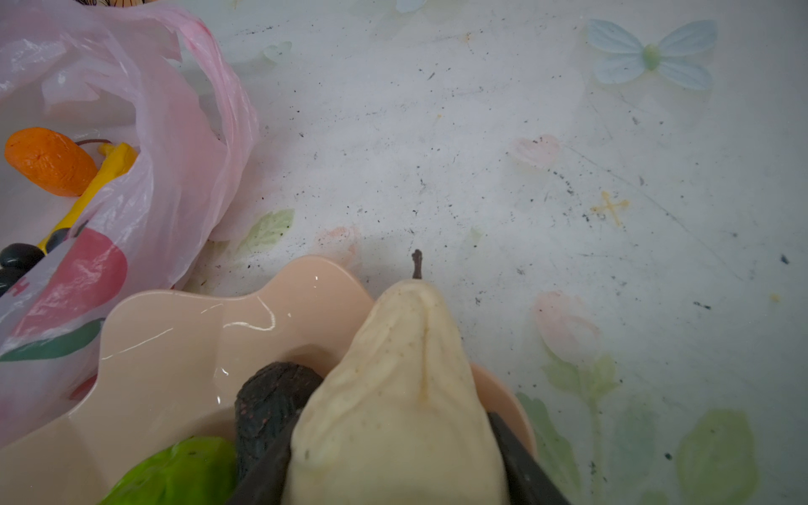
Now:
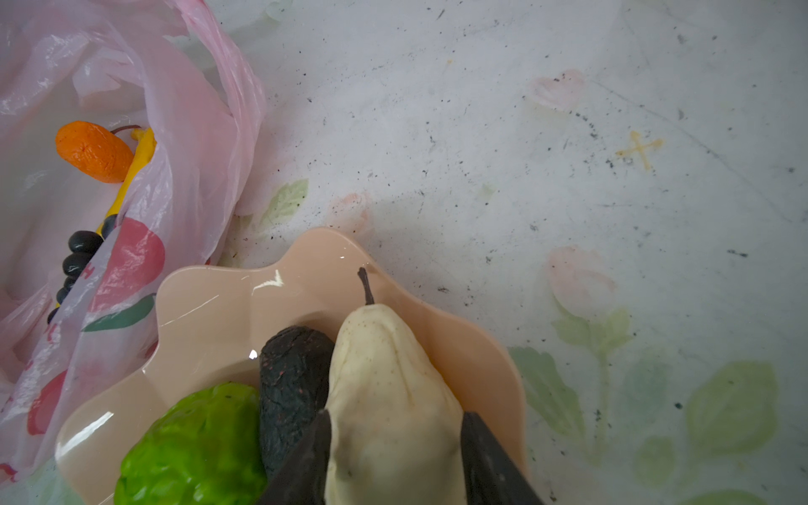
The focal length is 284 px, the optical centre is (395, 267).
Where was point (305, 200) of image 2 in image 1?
[289, 230]
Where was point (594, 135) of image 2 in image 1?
[570, 192]
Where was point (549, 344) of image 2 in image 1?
[541, 391]
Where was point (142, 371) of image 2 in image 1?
[68, 417]
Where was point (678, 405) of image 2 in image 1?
[668, 456]
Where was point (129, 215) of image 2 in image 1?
[90, 226]
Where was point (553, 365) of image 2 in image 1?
[545, 413]
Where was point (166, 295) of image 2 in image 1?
[117, 322]
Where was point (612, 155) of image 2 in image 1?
[587, 211]
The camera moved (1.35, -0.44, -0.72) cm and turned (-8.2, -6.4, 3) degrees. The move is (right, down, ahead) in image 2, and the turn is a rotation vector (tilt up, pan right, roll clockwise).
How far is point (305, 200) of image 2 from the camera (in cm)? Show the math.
Match in image 1: (289, 230)
Lens distortion: small
Corrected for the turn = (289, 230) rotated by (8.2, 6.4, -3) degrees = (319, 194)
Disparity in x = 319 - 305 = 14 px
Pixels from centre = 319 - 395 = -76 px
Depth = (focal length · move right - pixels from centre · move ahead) / disparity = (284 · 1.35 - (-76) · (-0.72)) / 14 = (383.4 - 54.72) / 14 = 328.68 / 14 = 23.5 cm
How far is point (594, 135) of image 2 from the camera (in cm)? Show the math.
Match in image 1: (570, 192)
Lens distortion: small, but non-square pixels can throw off triangulation
Estimated depth ≈ 18.9 cm
